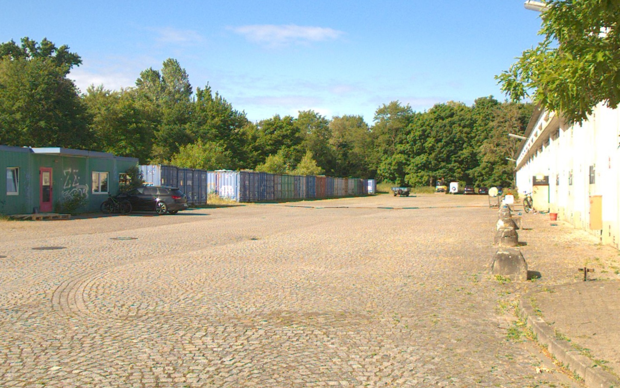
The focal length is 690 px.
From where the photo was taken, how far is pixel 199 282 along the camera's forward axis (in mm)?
10854

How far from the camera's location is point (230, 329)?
291 inches

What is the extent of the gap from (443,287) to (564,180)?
62.5 ft

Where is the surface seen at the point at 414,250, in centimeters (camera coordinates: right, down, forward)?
(232, 118, 1543)

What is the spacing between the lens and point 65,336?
7.00 m

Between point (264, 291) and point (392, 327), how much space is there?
2.79 metres

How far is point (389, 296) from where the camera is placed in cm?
945

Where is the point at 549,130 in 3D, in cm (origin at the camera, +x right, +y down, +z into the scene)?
(1145, -290, 3356)

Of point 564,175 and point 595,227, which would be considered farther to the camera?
point 564,175

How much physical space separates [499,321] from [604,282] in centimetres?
255

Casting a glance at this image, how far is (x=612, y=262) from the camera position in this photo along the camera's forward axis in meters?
12.6

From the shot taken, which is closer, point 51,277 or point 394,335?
point 394,335

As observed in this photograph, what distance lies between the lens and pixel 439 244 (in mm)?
16980

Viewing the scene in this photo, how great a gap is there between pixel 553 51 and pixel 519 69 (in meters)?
1.10

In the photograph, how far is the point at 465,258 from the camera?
531 inches

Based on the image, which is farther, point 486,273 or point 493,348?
point 486,273

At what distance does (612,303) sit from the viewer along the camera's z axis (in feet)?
26.6

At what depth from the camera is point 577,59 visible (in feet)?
22.0

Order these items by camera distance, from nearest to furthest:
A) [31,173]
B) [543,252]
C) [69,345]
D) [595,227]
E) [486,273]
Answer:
[69,345] < [486,273] < [543,252] < [595,227] < [31,173]

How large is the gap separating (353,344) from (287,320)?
1204 mm

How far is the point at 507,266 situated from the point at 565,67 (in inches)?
179

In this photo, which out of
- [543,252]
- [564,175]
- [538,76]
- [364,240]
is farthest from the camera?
[564,175]

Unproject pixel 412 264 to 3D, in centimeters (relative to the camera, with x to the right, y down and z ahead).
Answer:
(187, 123, 1276)
